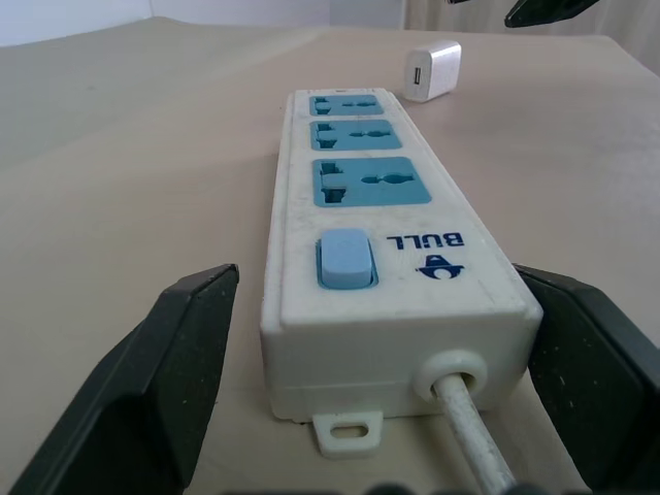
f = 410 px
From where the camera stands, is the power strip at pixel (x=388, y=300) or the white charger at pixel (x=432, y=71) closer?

The power strip.

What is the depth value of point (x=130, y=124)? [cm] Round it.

27 cm.

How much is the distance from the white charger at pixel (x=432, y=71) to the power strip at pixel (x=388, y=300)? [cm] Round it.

25 cm.

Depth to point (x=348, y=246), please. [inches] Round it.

3 in.

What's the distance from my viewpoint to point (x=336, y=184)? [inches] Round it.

5 in.

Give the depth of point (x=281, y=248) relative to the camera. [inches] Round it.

4 in.

